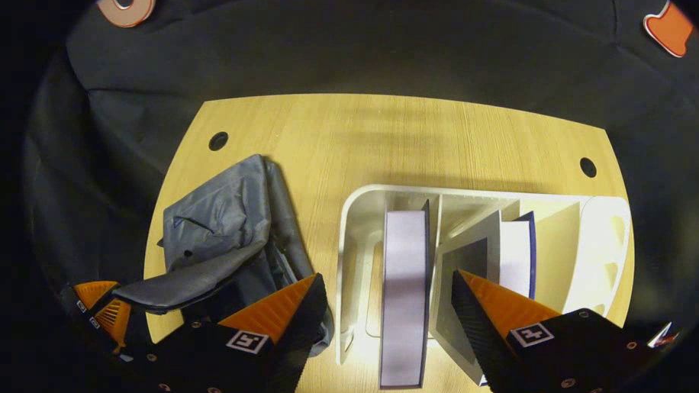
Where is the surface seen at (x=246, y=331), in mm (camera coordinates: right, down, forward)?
(-44, 63, 80)

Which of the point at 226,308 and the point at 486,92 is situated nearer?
the point at 226,308

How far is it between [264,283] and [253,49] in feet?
1.537

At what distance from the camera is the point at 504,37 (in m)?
0.248

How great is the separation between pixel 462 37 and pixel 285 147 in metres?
0.391

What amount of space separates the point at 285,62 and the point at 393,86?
0.745ft

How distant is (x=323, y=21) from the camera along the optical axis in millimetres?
293

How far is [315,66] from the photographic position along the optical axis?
1.356 feet

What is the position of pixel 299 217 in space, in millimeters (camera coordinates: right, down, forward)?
(-84, 39, 403)

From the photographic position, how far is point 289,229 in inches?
14.50

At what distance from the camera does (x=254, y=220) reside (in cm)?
35.4

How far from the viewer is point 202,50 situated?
330mm

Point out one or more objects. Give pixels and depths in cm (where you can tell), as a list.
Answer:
- wooden table [384, 136]: 43.4 cm
- white bookshelf rack [355, 221]

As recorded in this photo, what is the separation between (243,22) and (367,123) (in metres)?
0.330

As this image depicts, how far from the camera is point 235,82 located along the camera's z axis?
46.2 centimetres

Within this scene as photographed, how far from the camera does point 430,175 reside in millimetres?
394

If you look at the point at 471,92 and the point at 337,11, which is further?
the point at 471,92

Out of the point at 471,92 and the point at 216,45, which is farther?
the point at 471,92
